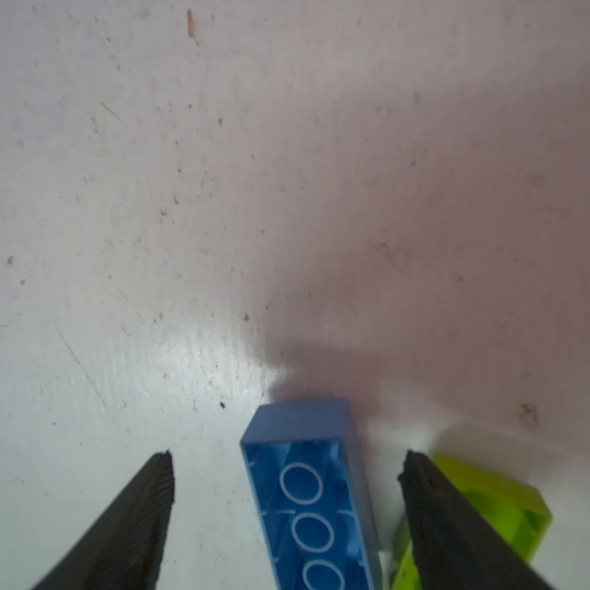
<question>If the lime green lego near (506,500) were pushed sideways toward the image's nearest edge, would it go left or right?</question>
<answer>Right</answer>
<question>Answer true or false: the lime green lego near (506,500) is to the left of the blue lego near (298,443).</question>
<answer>False</answer>
